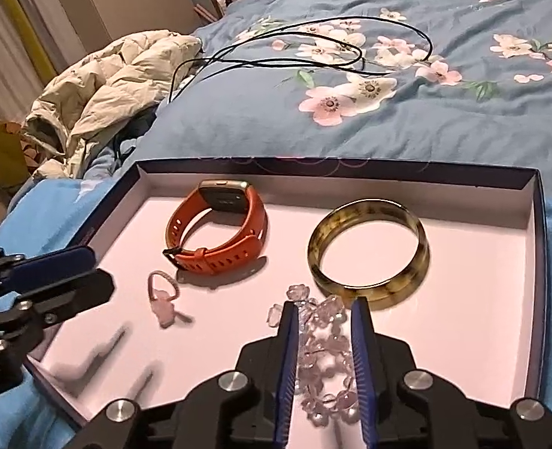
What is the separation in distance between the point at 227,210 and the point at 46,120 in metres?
0.683

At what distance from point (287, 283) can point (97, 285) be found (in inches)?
3.92

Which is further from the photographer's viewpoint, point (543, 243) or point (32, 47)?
point (32, 47)

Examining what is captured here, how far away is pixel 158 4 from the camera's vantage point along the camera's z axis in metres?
2.277

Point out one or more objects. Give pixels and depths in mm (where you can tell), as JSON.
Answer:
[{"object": "black cable", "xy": [321, 47]}, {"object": "shallow box tray", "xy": [536, 287], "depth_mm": 120}, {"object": "small pink pendant", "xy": [165, 296], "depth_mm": 216}, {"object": "beige jacket", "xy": [111, 95], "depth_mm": 757}, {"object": "tortoiseshell bangle", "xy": [369, 251]}, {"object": "clear bead bracelet", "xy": [327, 359]}]

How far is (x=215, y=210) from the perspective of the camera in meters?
0.256

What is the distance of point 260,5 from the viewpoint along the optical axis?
49.37 inches

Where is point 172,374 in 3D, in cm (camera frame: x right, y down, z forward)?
(-5.7, 8.0, 18.1)

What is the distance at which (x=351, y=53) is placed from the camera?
1.925 feet

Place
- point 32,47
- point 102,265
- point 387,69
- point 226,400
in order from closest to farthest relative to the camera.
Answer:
1. point 226,400
2. point 102,265
3. point 387,69
4. point 32,47

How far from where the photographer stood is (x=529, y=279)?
0.441 ft

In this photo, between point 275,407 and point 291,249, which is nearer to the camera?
point 275,407

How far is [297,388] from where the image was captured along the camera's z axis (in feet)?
0.493

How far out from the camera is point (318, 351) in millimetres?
157

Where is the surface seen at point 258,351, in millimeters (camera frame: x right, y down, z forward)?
(-5, 34, 94)

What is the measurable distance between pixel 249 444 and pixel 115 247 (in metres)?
0.253

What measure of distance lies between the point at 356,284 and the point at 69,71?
99.0cm

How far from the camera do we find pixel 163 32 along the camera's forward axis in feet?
3.098
